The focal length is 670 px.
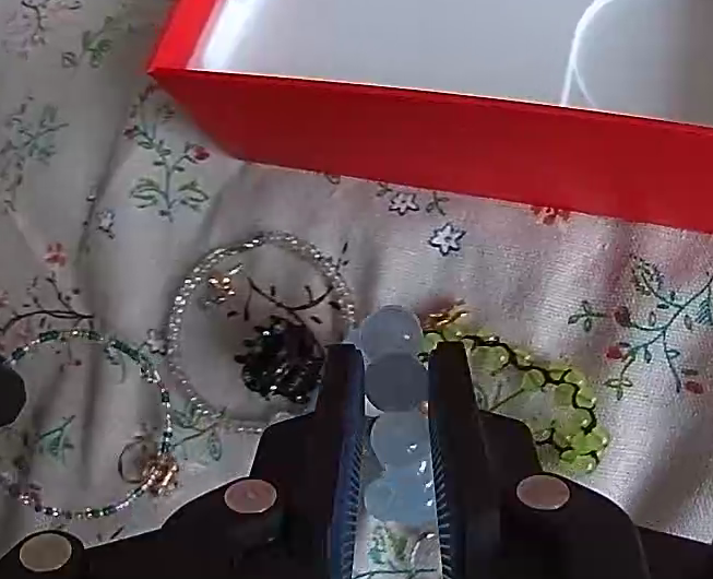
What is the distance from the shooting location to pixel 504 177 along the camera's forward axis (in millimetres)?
175

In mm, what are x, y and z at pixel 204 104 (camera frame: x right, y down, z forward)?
(-45, -53, 187)

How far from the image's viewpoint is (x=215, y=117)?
19.5cm

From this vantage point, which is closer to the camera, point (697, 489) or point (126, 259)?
point (697, 489)

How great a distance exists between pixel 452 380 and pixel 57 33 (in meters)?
0.27

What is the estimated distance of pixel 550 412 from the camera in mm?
171

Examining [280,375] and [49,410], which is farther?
[49,410]

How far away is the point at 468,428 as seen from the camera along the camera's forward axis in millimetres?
90

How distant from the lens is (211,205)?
0.23 m

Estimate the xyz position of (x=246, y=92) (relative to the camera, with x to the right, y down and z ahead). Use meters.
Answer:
(-0.030, -0.051, 0.171)

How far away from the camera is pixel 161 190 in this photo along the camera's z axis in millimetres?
231

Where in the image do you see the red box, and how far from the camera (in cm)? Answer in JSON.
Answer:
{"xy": [494, 141], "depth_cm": 15.6}

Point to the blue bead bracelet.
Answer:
(394, 397)

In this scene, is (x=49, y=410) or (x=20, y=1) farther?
(x=20, y=1)

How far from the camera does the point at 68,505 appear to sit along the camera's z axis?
210 millimetres

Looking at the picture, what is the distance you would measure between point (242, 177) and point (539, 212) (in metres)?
0.10

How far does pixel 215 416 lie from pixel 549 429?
10.0 cm

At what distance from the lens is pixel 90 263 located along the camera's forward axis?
9.18 inches

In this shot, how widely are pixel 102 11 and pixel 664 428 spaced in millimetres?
275
